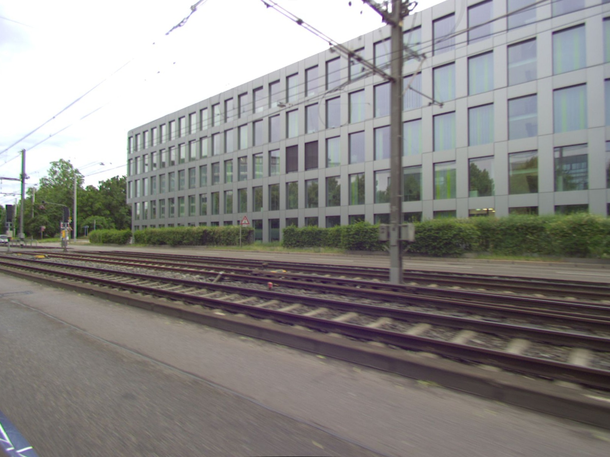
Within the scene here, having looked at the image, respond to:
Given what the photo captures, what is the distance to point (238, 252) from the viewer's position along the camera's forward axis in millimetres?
31609

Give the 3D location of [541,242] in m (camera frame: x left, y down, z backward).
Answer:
(-11.34, 0.63, -18.62)

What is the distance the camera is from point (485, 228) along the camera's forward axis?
66.1ft

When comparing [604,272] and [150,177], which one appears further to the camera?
[150,177]

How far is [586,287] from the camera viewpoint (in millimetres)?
10106

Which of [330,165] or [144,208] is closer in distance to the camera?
[330,165]

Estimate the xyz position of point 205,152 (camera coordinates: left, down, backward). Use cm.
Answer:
(1269, -936, -4798)

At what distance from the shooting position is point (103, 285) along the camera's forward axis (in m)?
10.8

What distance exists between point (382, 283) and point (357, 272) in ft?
15.2

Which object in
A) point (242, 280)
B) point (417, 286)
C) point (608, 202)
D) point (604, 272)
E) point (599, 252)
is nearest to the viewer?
point (417, 286)

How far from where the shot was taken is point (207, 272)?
1520 cm

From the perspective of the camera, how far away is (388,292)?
968cm

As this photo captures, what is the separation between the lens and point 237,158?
42916mm

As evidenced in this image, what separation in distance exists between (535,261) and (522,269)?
2.96 m

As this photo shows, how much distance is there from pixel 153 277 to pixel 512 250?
1694cm

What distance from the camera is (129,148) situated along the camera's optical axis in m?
61.1

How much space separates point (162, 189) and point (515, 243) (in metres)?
47.8

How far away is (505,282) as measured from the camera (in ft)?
37.4

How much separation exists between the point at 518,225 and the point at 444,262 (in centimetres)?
390

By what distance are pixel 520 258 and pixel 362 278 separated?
10.2 meters

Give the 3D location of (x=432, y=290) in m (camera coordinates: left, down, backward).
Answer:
(-3.03, 1.44, -9.15)

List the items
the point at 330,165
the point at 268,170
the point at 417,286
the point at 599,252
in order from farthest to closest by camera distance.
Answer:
the point at 268,170, the point at 330,165, the point at 599,252, the point at 417,286
